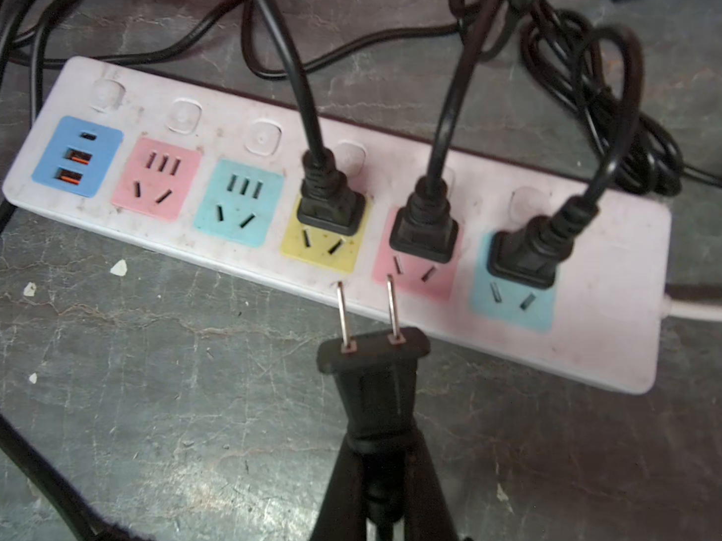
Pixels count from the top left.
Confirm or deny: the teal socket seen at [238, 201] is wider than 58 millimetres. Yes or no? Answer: no
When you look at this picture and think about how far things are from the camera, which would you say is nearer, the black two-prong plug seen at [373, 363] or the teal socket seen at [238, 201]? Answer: the black two-prong plug
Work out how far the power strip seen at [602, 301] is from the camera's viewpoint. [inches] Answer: 5.5 inches
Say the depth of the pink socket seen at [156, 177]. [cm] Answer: 15.5 centimetres
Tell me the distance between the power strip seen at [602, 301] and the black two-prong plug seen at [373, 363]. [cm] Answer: 11.0 centimetres
